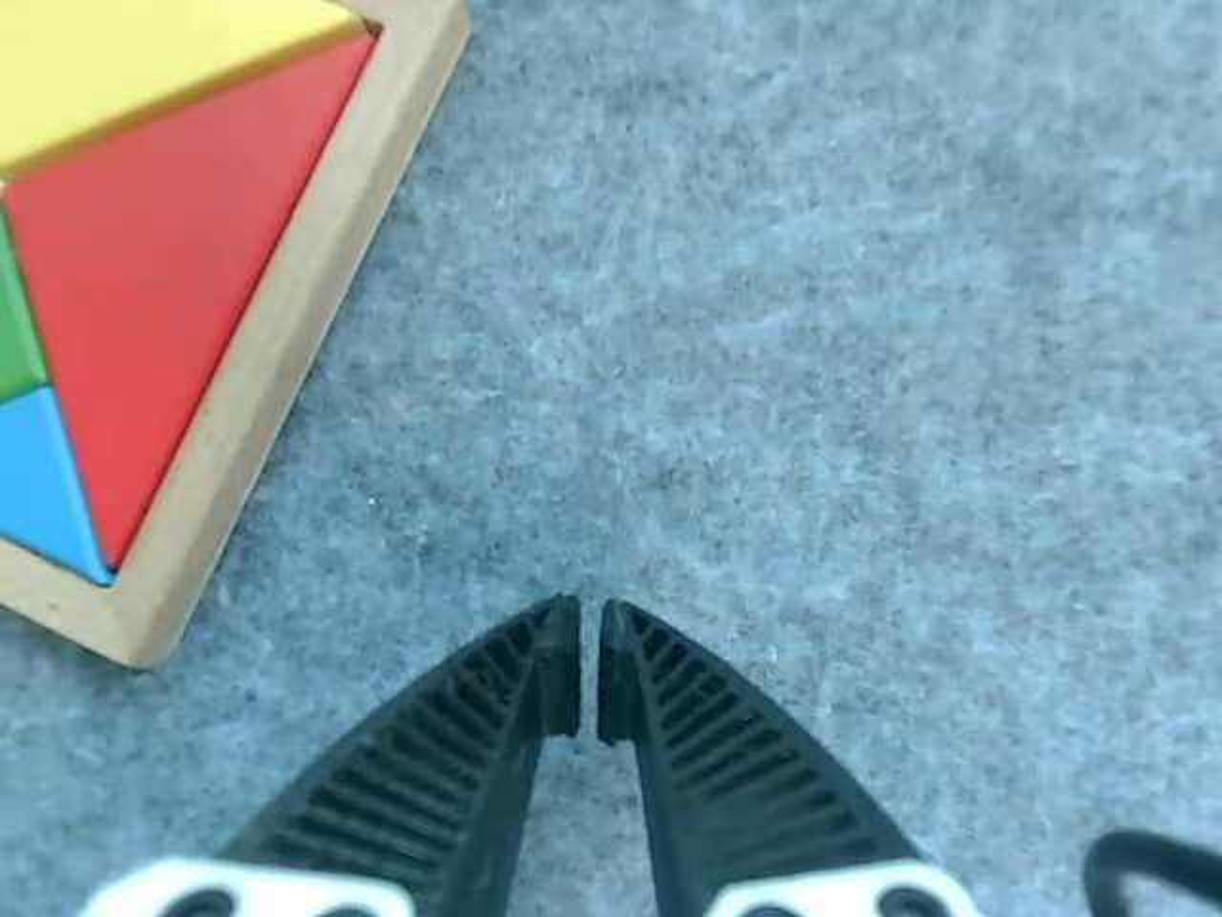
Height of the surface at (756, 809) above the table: 4.9 cm
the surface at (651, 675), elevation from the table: 2.9 cm
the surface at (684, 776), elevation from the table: 4.5 cm
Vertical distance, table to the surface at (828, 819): 5.0 cm
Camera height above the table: 13.9 cm
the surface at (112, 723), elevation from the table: 0.0 cm
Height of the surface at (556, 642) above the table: 2.4 cm
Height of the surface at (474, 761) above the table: 4.2 cm
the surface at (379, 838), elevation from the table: 5.3 cm
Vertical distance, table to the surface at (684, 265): 0.0 cm
